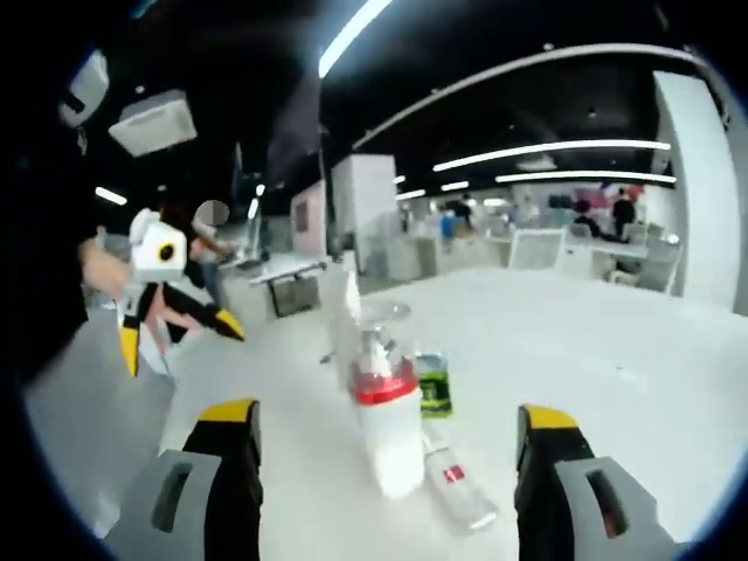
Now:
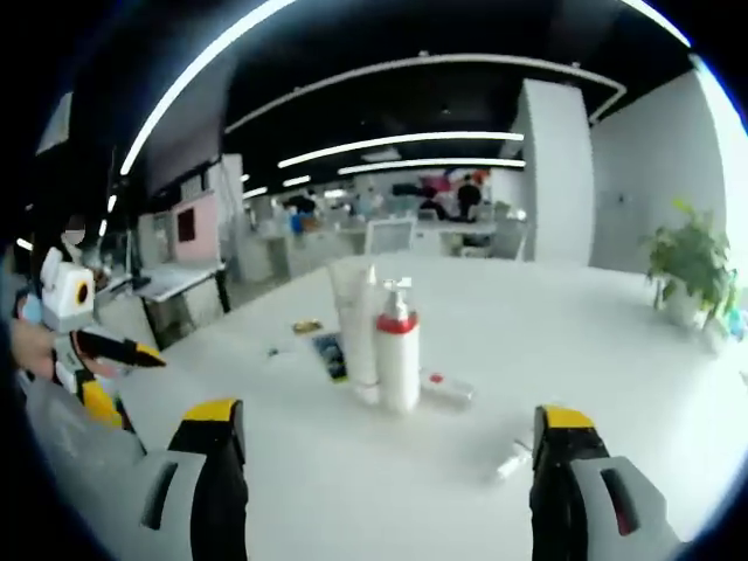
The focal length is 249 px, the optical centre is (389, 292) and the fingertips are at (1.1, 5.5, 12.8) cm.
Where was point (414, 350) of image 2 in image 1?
[407, 426]
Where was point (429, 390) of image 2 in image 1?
[437, 488]
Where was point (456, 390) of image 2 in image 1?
[470, 505]
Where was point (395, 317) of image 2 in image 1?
[368, 375]
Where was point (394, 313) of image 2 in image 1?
[369, 369]
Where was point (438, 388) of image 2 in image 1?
[449, 492]
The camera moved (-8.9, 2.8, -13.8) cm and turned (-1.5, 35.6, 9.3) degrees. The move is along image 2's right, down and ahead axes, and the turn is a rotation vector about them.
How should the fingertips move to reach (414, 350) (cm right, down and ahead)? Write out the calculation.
Match in image 1: (407, 426)
Lens distortion: significant, but it mostly cancels in the depth
Corrected for the turn = (407, 426) rotated by (1.5, -35.6, -9.3) degrees = (265, 443)
Parallax in x = 265 - 414 = -149 px
Pixels from centre = 265 - 389 = -124 px
Depth = (focal length * move right - pixels from centre * move ahead) / parallax = (249 * (-8.9) - (-124) * (-13.8)) / (-149) = (-2216.1 - 1711.2) / (-149) = -3927.3 / (-149) = 26.4 cm
Right of the camera = (x - centre x) * depth / focal length = (414 - 389) * 26.4 / 249 = 2.7 cm
Down from the camera = (y - centre y) * depth / focal length = (350 - 292) * 26.4 / 249 = 6.1 cm
Offset = (right, down, depth) - fingertips = (2.7, 6.1, 26.4) - (1.1, 5.5, 12.8) = (1.6, 0.6, 13.6) cm
If I closed now, would that point be between the fingertips? no
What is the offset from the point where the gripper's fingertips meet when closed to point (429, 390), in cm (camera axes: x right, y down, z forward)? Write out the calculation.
Match in image 1: (437, 488)
Lens distortion: too large to triangulate
Estimated depth ≈ 32.0 cm
Right of the camera ≈ 5.5 cm
Down from the camera ≈ 13.5 cm
Offset = (right, down, depth) - fingertips = (5.5, 13.5, 32.0) - (1.1, 5.5, 12.8) = (4.4, 8.0, 19.2) cm
If I closed now, would that point be between the fingertips? no
